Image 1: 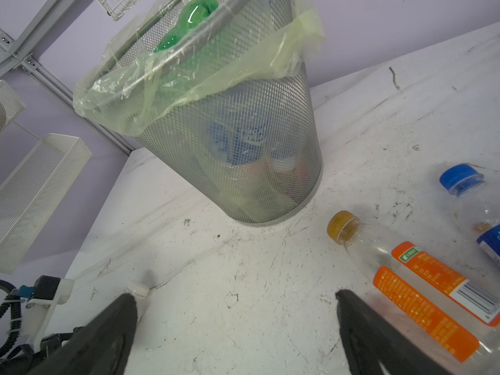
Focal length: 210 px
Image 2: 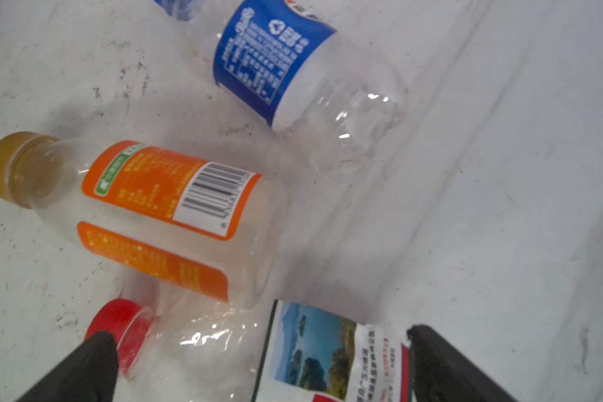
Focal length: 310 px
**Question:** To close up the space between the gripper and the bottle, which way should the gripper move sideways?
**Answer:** Left

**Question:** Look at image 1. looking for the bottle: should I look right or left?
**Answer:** Right

